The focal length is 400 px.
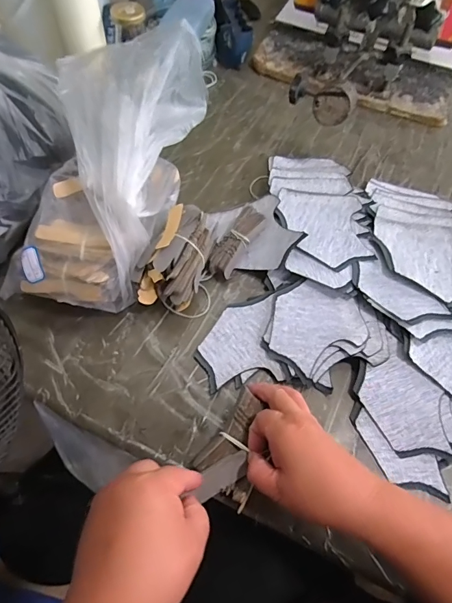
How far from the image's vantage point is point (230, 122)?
2.102ft

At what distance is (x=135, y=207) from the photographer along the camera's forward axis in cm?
39.3

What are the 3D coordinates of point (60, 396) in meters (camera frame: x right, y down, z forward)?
(-0.173, 0.098, 0.414)

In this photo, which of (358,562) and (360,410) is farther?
(360,410)

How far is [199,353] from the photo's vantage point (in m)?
0.44

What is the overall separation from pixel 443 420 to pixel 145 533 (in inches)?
12.25

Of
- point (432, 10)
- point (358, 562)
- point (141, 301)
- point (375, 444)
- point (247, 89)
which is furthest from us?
point (247, 89)

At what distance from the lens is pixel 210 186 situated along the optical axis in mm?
575

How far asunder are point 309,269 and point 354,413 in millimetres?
166

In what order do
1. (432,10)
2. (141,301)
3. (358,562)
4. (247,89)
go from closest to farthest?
(358,562), (141,301), (432,10), (247,89)

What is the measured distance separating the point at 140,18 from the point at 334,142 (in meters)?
0.34

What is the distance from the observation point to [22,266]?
1.389ft

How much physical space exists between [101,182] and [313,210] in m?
0.26

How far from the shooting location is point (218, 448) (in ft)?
1.22

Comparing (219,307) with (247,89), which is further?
(247,89)

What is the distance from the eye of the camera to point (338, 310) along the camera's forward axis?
1.491ft

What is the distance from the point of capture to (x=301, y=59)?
70.3cm

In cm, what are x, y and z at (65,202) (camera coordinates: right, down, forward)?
(-17.3, -10.7, 42.9)

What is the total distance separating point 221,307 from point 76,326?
0.552ft

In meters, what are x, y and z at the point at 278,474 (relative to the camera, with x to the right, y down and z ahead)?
(0.043, 0.140, 0.324)

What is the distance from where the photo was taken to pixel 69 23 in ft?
1.83

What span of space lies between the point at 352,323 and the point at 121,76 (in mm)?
351

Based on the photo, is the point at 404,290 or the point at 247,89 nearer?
the point at 404,290
